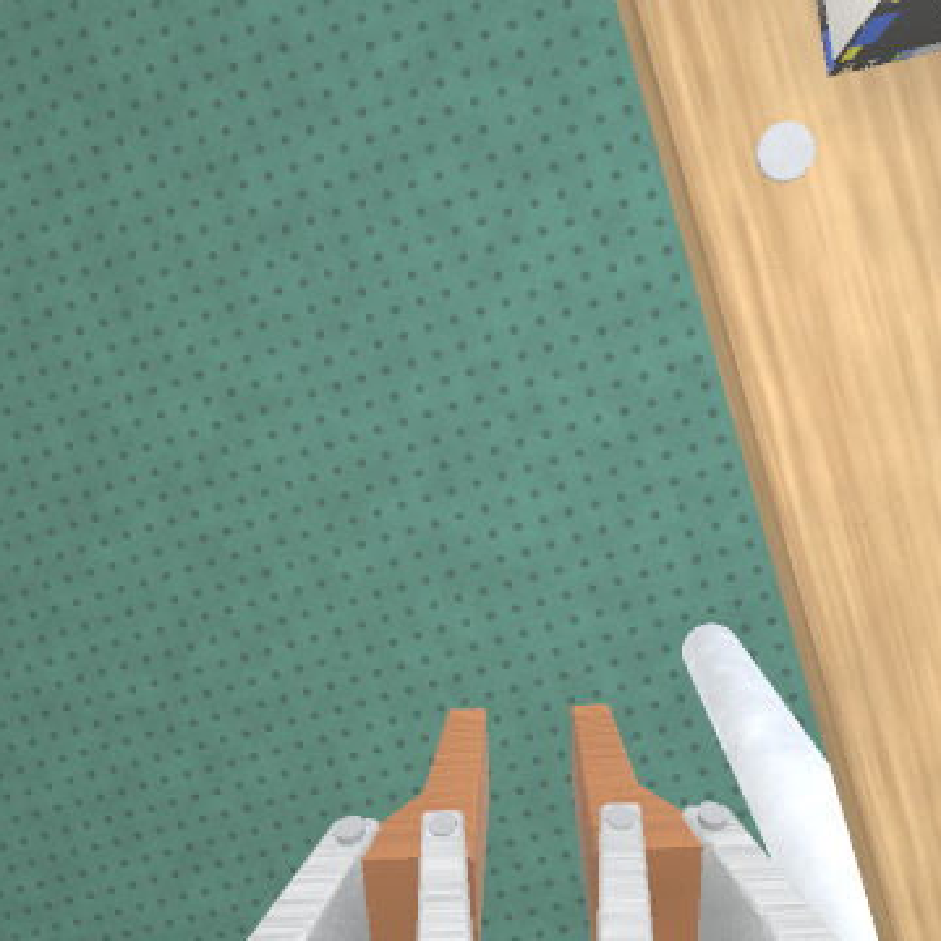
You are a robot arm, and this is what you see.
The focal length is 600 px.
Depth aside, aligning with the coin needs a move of 8.7 centimeters right and 14.8 centimeters up.
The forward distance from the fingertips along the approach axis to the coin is 10.1 centimeters.
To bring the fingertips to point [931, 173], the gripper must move 13.5 centimeters right, 14.0 centimeters up and 9.8 centimeters forward.
